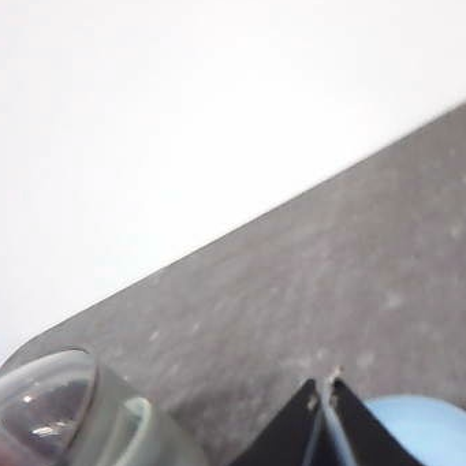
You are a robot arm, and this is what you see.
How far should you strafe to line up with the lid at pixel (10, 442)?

Looks like 9.5 inches to the left.

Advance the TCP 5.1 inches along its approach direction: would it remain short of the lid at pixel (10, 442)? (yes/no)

Yes

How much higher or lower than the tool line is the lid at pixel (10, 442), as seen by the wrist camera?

Jog 8.6 inches down.

